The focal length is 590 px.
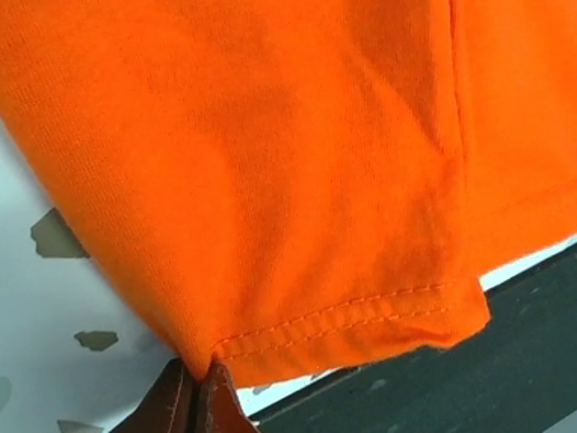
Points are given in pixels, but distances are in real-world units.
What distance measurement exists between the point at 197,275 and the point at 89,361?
33 millimetres

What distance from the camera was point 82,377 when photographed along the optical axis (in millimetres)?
130

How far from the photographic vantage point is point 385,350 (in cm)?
15.6

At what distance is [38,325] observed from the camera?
11.8cm

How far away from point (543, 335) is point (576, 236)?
4.5cm

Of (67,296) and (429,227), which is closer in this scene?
(67,296)

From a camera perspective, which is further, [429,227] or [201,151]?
[429,227]

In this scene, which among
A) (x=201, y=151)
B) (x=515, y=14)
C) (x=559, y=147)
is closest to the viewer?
(x=201, y=151)

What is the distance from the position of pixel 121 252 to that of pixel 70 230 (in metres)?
0.011

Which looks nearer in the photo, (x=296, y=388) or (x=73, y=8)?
(x=73, y=8)

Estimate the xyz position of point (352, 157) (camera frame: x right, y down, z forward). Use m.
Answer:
(0.014, -0.013, 0.133)

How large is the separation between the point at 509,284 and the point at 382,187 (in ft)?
0.313

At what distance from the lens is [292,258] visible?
13.6 cm

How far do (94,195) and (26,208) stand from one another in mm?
13

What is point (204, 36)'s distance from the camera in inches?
4.27

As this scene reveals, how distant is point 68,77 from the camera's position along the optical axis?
96mm

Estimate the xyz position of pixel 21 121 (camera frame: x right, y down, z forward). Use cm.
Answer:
(-4.4, -1.6, 9.5)

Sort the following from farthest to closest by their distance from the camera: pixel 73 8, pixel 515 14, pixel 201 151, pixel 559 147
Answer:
pixel 559 147
pixel 515 14
pixel 201 151
pixel 73 8

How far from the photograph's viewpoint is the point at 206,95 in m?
0.113

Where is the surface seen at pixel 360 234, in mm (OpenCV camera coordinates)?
(17, 5, 142)

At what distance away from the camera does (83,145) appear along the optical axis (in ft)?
0.332

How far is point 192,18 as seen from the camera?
0.348ft

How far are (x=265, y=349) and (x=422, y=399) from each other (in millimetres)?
94
